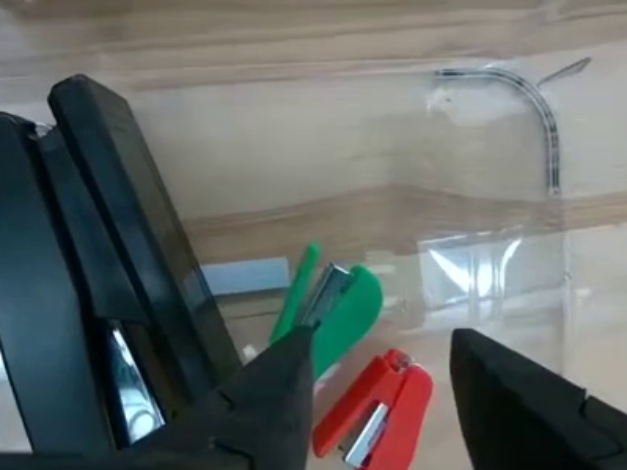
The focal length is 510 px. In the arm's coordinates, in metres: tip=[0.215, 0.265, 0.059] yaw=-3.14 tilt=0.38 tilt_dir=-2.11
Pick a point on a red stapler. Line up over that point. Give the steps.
Red stapler: pixel (371, 425)
Where the gripper would land: (349, 336)
Gap right in the image: about 0.008 m
Gap up in the image: about -0.028 m
Image right, in the arm's axes = (cos(yaw), sin(yaw)) = (cos(-3.14), sin(-3.14)) = (-1.000, -0.002)
Image up, in the arm's axes = (-sin(yaw), cos(yaw)) = (0.002, -1.000)
Move = gap right * image right + gap up * image up = 0.008 * (-1.000, -0.002) + (-0.028) * (0.002, -1.000) = (-0.008, 0.028) m
New position = tip + move = (0.215, 0.265) + (-0.008, 0.028) = (0.207, 0.293) m
Length of the move = sqrt((-0.008)^2 + 0.028^2) = 0.029 m
Lined up already (within 0.02 m)? 0.029 >= 0.02, so no
